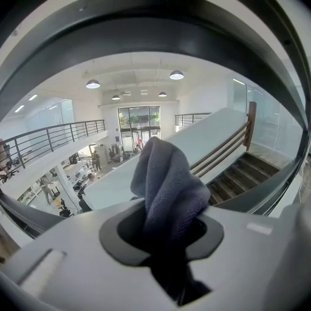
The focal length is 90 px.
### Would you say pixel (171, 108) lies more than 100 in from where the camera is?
Yep.

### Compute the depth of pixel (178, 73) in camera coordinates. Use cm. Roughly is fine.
207 cm.

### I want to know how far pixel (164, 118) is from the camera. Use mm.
6166 mm.

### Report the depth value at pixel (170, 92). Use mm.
5217 mm.

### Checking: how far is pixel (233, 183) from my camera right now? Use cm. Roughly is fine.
127 cm.

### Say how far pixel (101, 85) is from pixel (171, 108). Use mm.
4556 mm.

